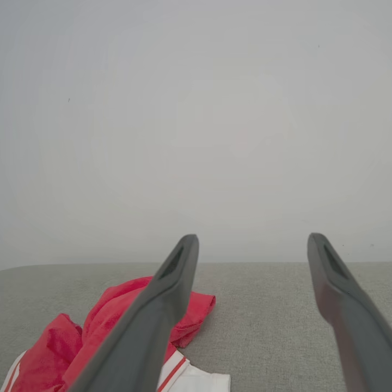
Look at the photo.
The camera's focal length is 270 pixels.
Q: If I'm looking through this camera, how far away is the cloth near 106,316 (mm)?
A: 312 mm
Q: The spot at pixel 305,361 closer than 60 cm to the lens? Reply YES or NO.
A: YES
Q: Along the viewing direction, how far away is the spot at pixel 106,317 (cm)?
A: 31.0 cm
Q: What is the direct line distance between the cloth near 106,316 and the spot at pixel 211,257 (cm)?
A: 39.1 cm
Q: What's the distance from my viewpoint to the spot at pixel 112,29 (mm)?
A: 573 mm
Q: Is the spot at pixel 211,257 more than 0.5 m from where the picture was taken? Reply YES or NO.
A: YES
